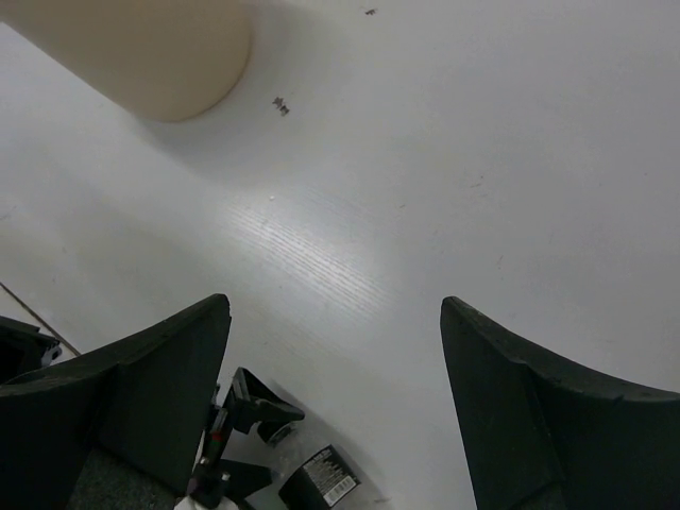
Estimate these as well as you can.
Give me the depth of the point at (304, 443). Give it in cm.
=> approximately 41.5 cm
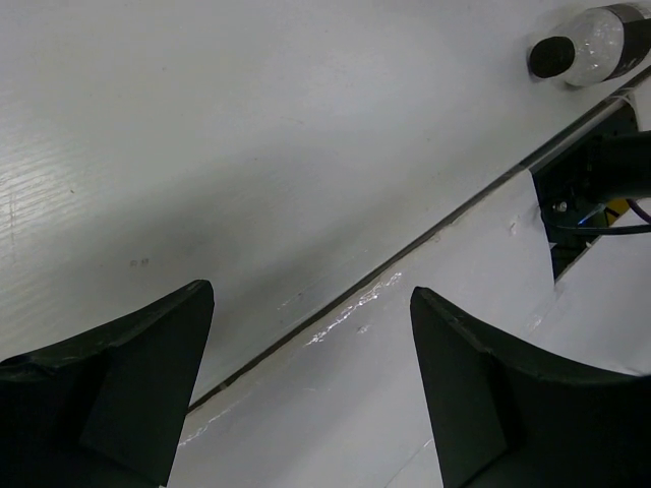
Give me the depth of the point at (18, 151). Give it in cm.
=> approximately 17.5 cm
